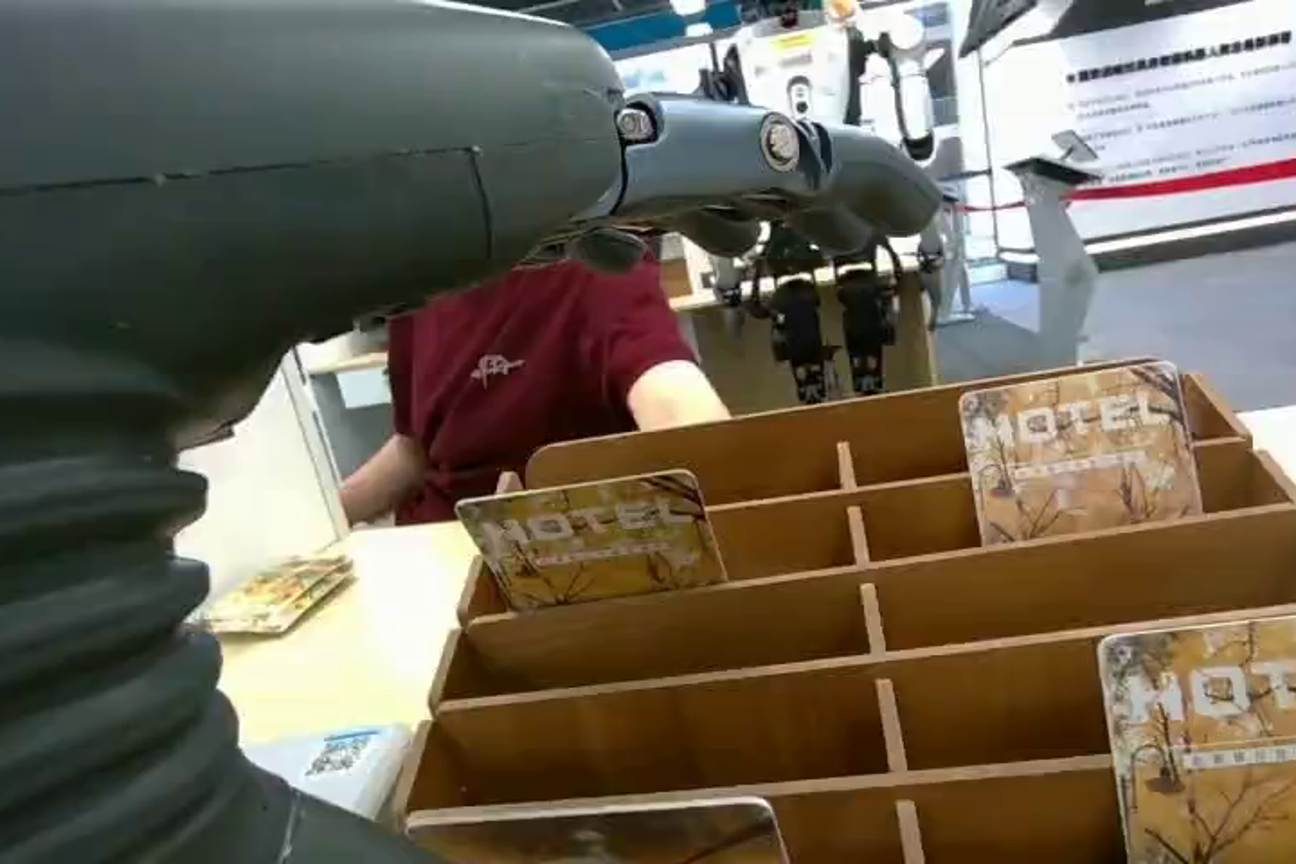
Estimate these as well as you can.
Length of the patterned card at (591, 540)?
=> 51 millimetres or so.
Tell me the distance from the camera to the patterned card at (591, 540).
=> About 164 millimetres from the camera.
